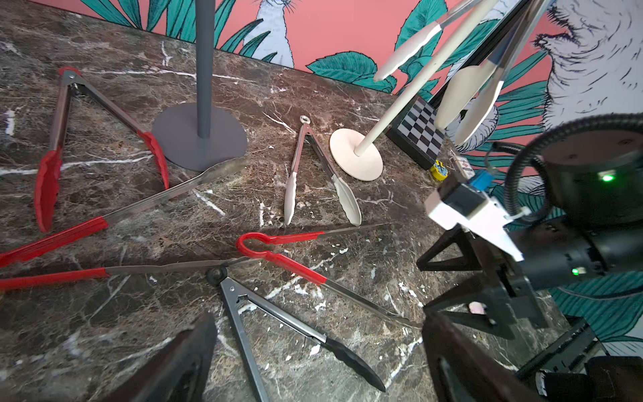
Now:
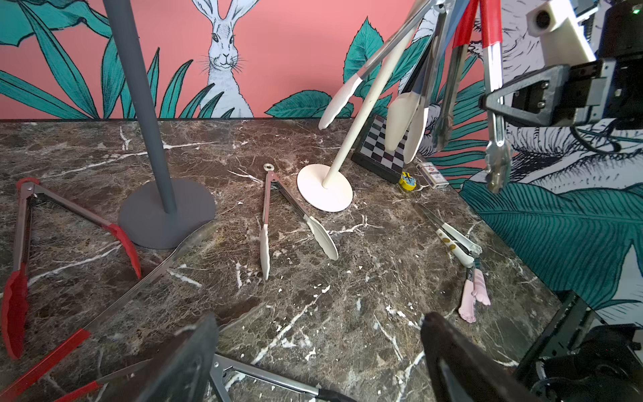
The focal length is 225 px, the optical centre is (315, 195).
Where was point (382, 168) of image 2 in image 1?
[417, 150]
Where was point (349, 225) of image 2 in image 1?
[374, 197]
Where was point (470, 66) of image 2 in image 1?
[534, 63]
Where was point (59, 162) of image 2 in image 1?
[100, 60]
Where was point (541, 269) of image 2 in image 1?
[555, 290]
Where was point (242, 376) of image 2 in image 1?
[254, 307]
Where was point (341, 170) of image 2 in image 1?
[374, 142]
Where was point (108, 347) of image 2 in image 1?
[131, 246]
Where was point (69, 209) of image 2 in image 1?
[107, 107]
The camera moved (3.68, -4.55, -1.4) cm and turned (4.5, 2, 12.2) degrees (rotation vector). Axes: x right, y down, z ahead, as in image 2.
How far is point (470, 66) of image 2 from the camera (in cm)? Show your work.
In image 1: (534, 63)
Lens distortion: small, but non-square pixels can throw off triangulation
Estimated depth ≈ 69.8 cm
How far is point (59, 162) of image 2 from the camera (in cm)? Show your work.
In image 1: (100, 60)
Lens distortion: small, but non-square pixels can throw off triangulation
Estimated depth ≈ 37.9 cm
